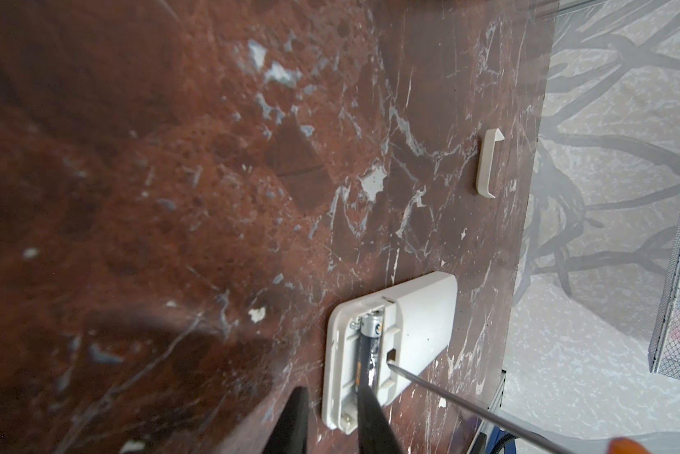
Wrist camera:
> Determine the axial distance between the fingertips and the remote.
Approximately 0.058 m.
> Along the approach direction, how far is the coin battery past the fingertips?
Coin battery not visible.
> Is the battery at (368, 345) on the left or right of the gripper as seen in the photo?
Right.
